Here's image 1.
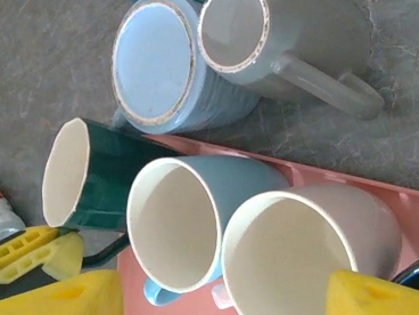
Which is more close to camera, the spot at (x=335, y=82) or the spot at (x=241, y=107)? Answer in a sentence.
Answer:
Comparing the spot at (x=335, y=82) and the spot at (x=241, y=107), the smaller distance from the camera belongs to the spot at (x=335, y=82).
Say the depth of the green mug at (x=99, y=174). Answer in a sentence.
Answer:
The depth of the green mug at (x=99, y=174) is 31.4 cm.
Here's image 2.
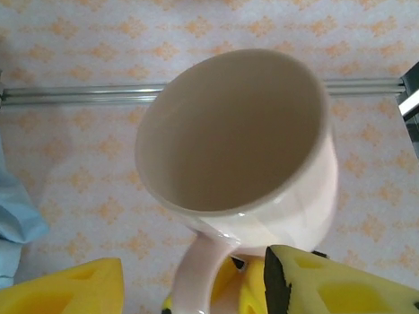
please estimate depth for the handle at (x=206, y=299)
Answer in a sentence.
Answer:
The depth of the handle at (x=206, y=299) is 14.7 cm.
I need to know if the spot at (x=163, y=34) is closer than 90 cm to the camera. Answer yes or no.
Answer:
yes
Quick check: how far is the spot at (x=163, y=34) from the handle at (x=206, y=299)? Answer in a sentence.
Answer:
The spot at (x=163, y=34) and the handle at (x=206, y=299) sit about 59.4 cm from each other.
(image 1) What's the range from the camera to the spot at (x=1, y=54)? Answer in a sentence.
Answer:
By my estimate, the spot at (x=1, y=54) is 66.2 cm from the camera.
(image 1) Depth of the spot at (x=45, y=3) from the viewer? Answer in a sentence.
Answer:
The range from the camera to the spot at (x=45, y=3) is 57.1 cm.
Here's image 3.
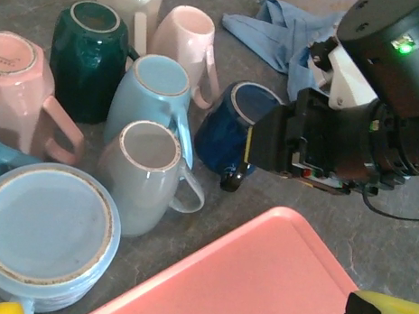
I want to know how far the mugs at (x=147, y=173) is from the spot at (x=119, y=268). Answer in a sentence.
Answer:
The distance from the mugs at (x=147, y=173) to the spot at (x=119, y=268) is 11.0 cm.
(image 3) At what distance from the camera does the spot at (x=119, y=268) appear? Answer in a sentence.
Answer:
In camera coordinates, the spot at (x=119, y=268) has a depth of 32.2 cm.
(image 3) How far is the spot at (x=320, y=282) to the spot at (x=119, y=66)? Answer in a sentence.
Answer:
distance from the spot at (x=320, y=282) to the spot at (x=119, y=66) is roughly 32.1 cm
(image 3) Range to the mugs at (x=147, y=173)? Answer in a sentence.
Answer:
The range from the camera to the mugs at (x=147, y=173) is 27.3 cm.
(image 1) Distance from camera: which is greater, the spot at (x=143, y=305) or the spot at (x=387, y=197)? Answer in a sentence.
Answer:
Given the spot at (x=143, y=305) and the spot at (x=387, y=197), the farther one from the lens is the spot at (x=143, y=305).
